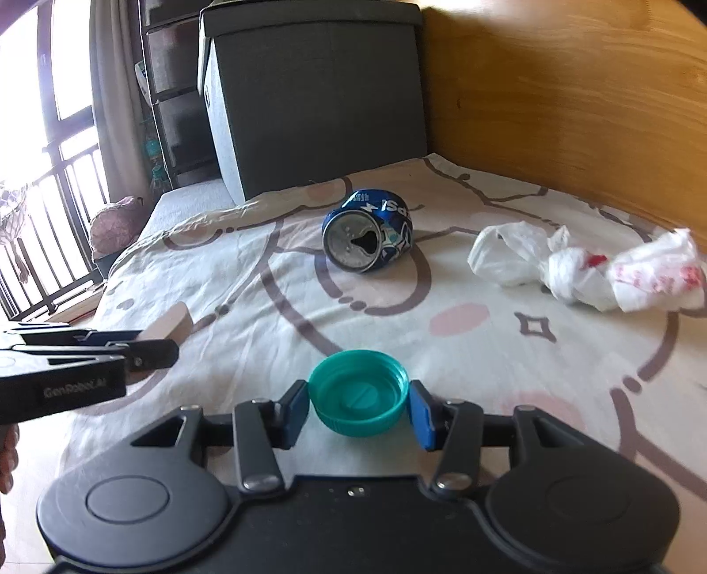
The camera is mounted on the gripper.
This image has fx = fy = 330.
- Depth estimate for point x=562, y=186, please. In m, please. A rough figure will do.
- 0.37 metres or so.
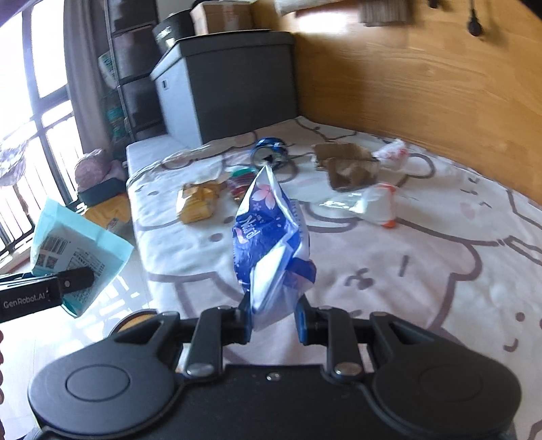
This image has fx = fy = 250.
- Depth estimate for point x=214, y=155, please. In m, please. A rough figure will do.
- 0.66 metres or so.
